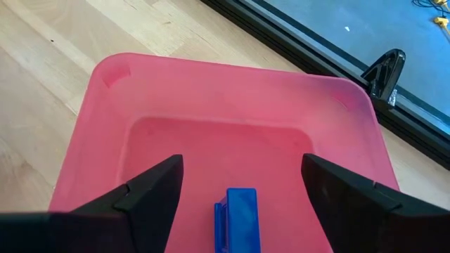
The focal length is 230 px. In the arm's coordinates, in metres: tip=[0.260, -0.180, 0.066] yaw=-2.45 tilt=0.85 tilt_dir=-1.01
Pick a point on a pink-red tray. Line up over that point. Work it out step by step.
Pink-red tray: pixel (239, 141)
Going straight down, the gripper lands at: (222, 196)
Gap right in the picture ~ 0.015 m
Gap up in the picture ~ 0.048 m
Picture right, in the arm's axes = (cos(yaw), sin(yaw)) = (cos(-2.45), sin(-2.45)) = (-0.770, -0.638)
Picture up, in the arm's axes = (-sin(yaw), cos(yaw)) = (0.638, -0.770)
Move = gap right * picture right + gap up * picture up = 0.015 * (-0.770, -0.638) + 0.048 * (0.638, -0.770) = (0.019, -0.047) m
Target = tip + move = (0.260, -0.180) + (0.019, -0.047) = (0.279, -0.227) m
Distance to move = sqrt(0.019**2 + (-0.047)**2) = 0.051 m
Lined up before the move (within 0.02 m)? 0.051 >= 0.02, so no
